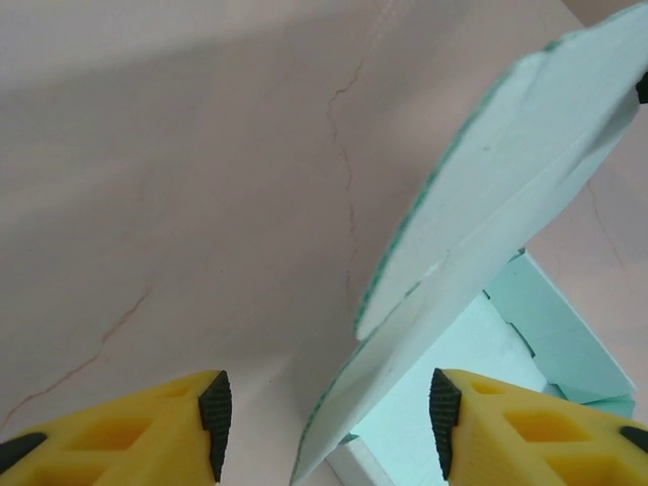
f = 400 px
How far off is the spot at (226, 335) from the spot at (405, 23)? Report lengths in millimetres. Estimated: 311 millimetres.
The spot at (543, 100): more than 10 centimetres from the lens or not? no
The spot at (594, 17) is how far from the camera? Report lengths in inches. 22.2 inches.
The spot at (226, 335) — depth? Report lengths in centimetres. 18.4 centimetres from the camera.
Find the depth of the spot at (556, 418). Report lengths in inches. About 2.7 inches.
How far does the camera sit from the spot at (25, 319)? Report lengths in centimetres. It's 15.5 centimetres away.
